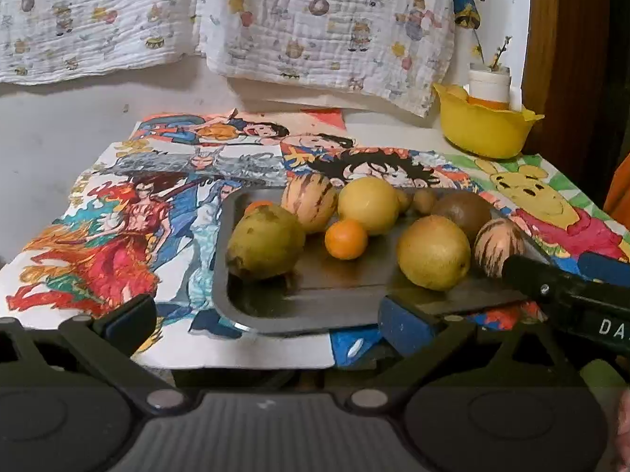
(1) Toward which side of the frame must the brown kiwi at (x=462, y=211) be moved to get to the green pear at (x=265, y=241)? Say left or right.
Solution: left
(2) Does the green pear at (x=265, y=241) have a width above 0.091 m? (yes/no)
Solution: no
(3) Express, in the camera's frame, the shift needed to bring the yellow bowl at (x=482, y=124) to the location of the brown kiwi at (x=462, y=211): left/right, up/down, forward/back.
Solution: left 0.173 m, down 0.144 m and back 0.197 m
